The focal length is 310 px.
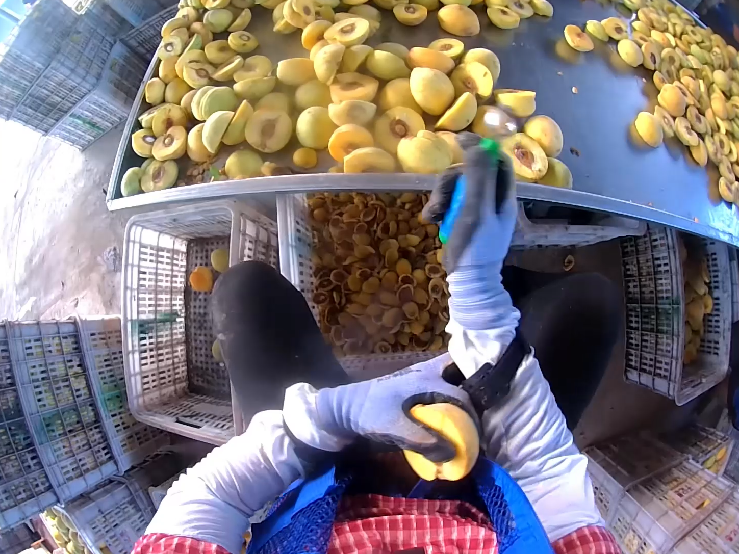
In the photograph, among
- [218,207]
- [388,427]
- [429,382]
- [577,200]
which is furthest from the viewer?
[218,207]

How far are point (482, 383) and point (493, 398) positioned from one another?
0.060ft

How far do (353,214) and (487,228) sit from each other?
0.46m

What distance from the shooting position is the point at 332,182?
370 mm

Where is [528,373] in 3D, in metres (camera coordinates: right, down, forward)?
(0.144, 0.086, 0.247)

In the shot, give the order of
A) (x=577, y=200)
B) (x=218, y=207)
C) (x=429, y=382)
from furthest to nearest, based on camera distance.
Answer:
(x=218, y=207), (x=577, y=200), (x=429, y=382)

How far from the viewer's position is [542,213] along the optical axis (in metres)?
0.69

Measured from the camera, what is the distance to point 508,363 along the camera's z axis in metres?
0.25

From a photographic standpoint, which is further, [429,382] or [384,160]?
[384,160]

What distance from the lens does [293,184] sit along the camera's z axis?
38.2cm

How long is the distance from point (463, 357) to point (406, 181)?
0.21 meters

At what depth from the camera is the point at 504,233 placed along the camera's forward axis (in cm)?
25.1

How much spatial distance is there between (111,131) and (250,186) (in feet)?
4.46

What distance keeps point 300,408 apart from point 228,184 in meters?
0.32

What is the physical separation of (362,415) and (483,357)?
4.58 inches

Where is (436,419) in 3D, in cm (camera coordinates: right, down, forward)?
(5.4, 11.1, 22.4)

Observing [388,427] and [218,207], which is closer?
[388,427]

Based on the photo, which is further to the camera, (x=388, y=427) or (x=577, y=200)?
(x=577, y=200)

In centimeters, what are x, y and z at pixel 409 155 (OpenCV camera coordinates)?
(5.1, -15.2, 36.9)

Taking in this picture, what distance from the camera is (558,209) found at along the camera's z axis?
65.5 cm

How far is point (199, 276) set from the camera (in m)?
0.84

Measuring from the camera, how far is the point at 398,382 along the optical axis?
0.27 metres

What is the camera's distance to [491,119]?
21.5 centimetres
